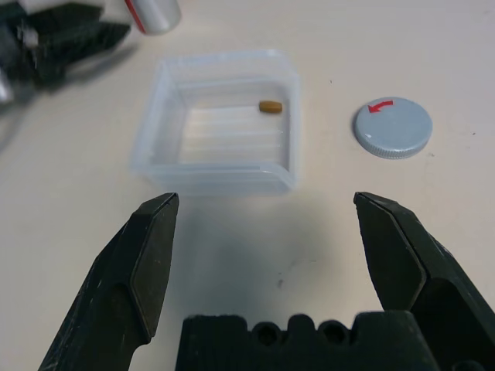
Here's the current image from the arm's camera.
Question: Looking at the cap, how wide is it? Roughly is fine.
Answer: 0.05 m.

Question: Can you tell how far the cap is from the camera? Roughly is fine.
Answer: 0.21 m.

